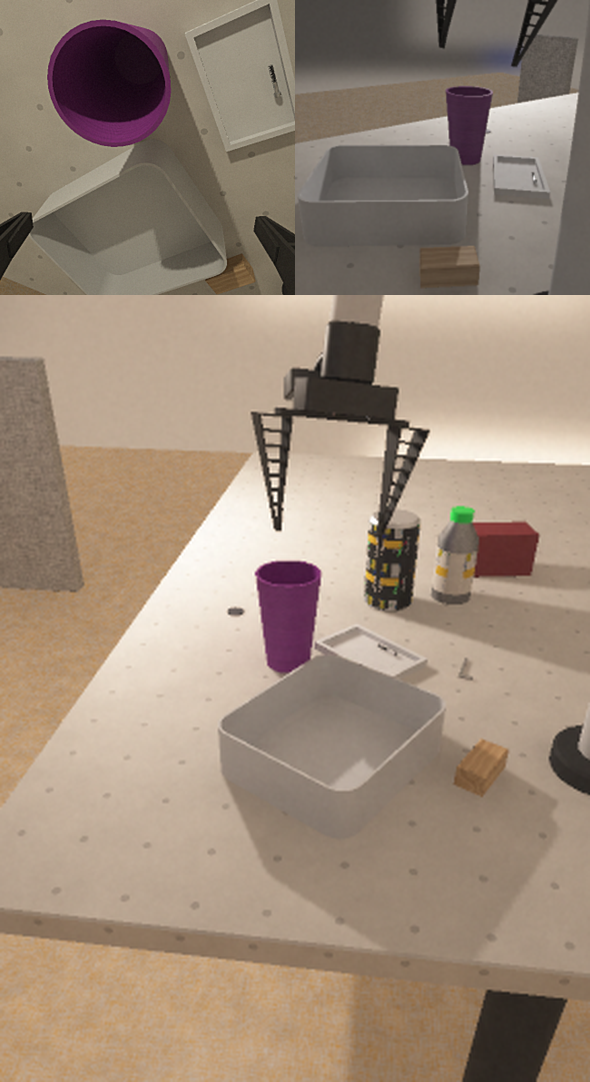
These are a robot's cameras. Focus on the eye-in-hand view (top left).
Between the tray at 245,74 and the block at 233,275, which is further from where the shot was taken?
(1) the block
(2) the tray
(1) the block
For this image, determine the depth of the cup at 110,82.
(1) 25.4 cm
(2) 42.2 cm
(1) 25.4 cm
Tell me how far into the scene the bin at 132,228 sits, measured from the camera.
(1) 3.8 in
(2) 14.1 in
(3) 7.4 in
(2) 14.1 in
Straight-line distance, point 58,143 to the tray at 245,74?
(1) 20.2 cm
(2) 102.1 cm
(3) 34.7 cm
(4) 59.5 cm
(1) 20.2 cm
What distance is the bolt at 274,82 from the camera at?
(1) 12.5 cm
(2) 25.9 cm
(2) 25.9 cm
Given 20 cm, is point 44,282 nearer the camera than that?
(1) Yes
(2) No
(2) No
